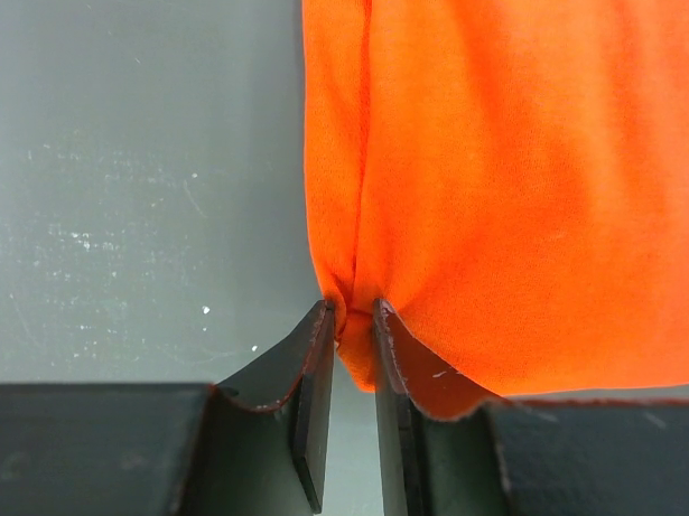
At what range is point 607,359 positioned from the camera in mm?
152

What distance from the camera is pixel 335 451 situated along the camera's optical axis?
0.541 feet

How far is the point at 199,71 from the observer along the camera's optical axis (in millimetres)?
131

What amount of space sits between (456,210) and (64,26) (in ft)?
0.42

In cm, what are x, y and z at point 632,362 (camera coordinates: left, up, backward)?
(-10.2, -3.7, -15.3)

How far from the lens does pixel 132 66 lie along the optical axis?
0.13 m

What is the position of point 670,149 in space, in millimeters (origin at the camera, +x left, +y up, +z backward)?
(-106, 35, -140)

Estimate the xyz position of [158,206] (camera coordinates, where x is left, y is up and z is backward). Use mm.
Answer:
(59, 16, -139)

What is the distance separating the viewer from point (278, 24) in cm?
12.9

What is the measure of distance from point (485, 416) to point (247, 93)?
12.5 centimetres

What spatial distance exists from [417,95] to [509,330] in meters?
0.08

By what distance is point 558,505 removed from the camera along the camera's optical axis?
0.03 metres

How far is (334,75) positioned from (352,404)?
0.11 m

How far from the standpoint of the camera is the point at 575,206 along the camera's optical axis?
0.14 meters

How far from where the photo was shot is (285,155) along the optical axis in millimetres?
138

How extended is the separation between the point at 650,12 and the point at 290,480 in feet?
0.54

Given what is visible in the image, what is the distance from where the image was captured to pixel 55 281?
0.14 m

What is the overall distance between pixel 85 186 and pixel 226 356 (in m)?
0.07
